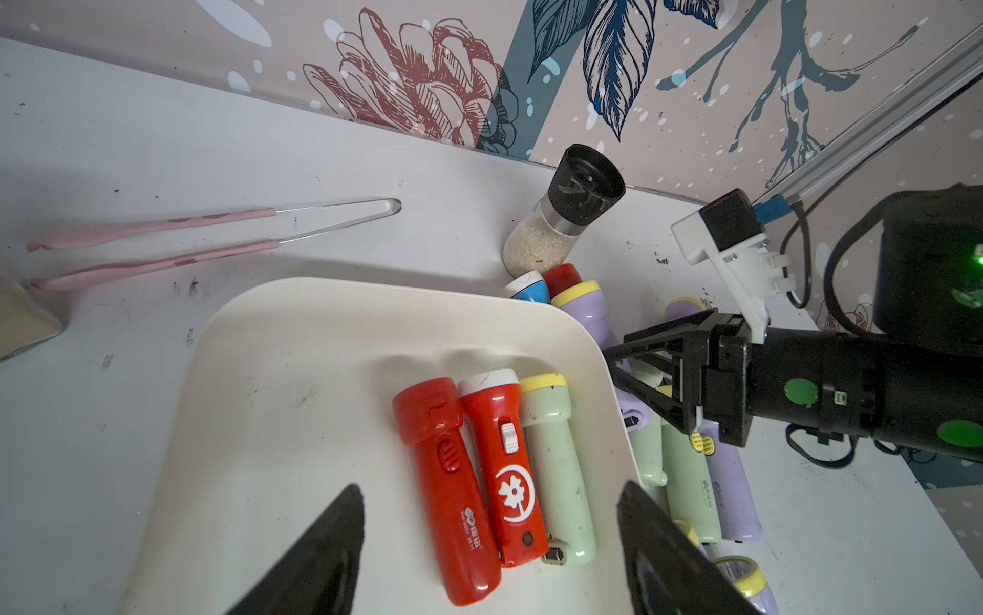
Input: Is the grinder further left than the gripper is? Format: JSON
Output: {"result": false}
Input: how far till the fingertips are even with the grinder
In inches, please. Format: JSON
Output: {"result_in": 9.6}
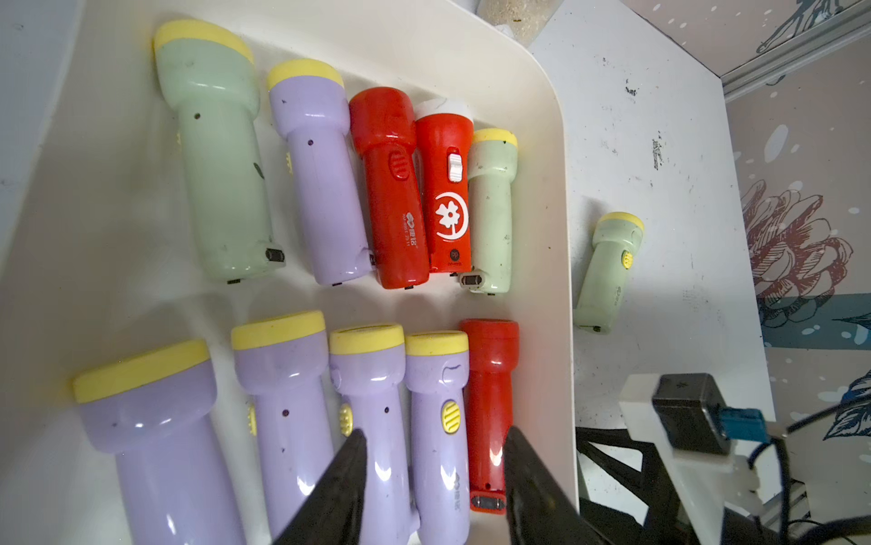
Input: Is the cream storage box seen at (541, 93) further left than the gripper is? Format: JSON
Output: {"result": false}
Input: how far till the fingertips are even with the cream storage box seen at (541, 93)
In inches, please. Format: JSON
Output: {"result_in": 7.9}
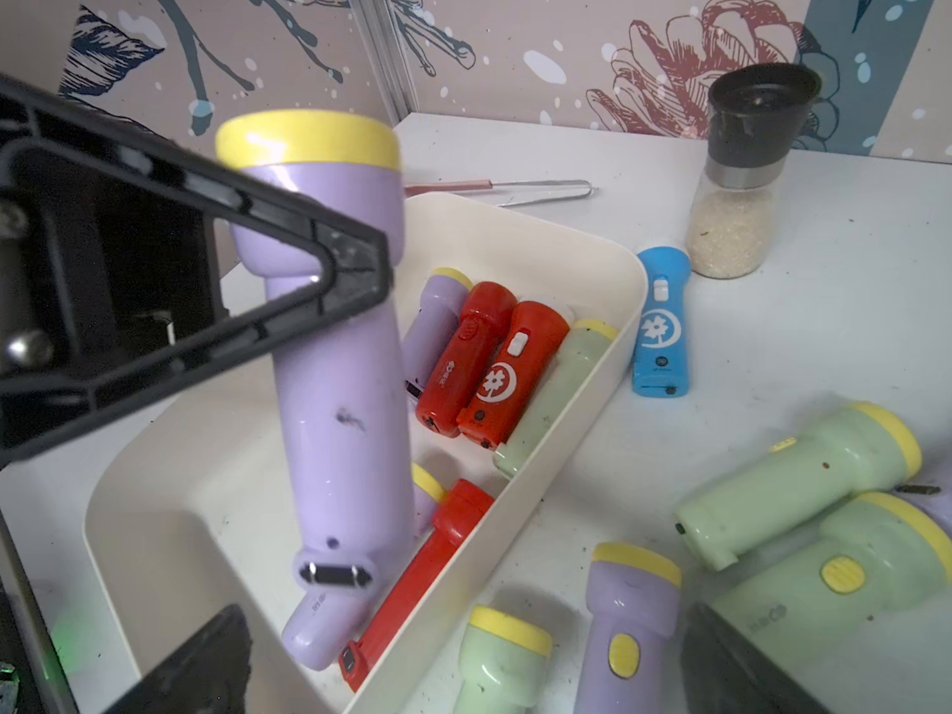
Input: Is the lilac flashlight seen at (348, 398) further left than the gripper is? Format: JSON
Output: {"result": true}
Input: how far till the fingertips are even with the pale green flashlight seen at (497, 684)
In inches, please. Format: JSON
Output: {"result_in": 2.5}
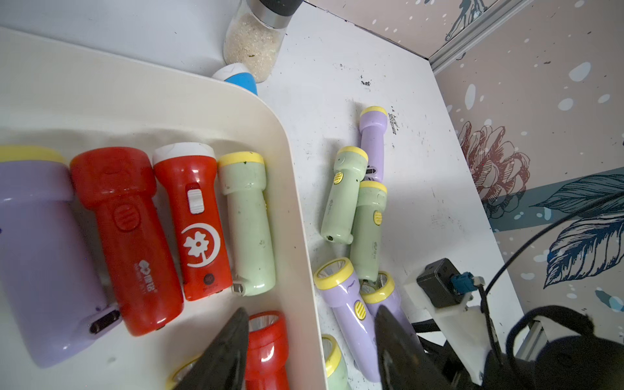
Input: Is the cream tray seen at (292, 190) further left than the gripper is? Format: JSON
Output: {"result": true}
Input: how far till the fingertips are even with the cream tray seen at (292, 190)
In inches, please. Format: JSON
Output: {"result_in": 4.1}
